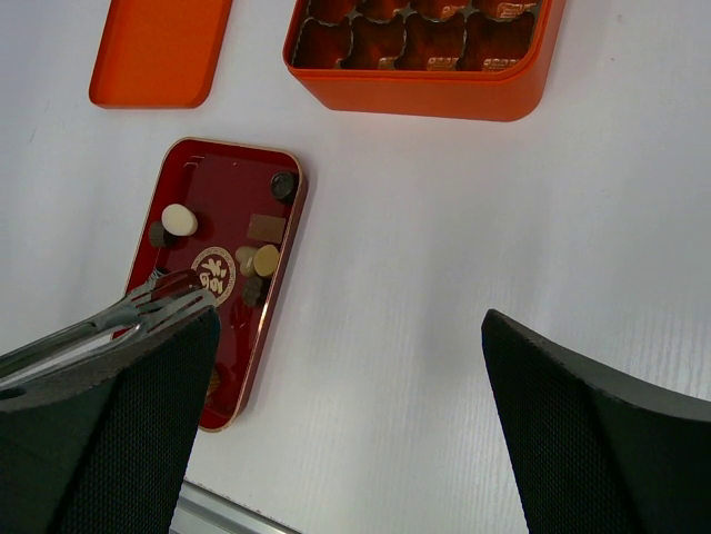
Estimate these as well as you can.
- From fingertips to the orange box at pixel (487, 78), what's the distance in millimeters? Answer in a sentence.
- I'd put it at 187 mm.
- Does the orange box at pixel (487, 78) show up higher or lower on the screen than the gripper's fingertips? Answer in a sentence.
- The orange box at pixel (487, 78) is higher in the photo.
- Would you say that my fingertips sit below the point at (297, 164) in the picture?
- Yes.
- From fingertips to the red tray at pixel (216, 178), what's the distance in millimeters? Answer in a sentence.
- I'd put it at 310 mm.
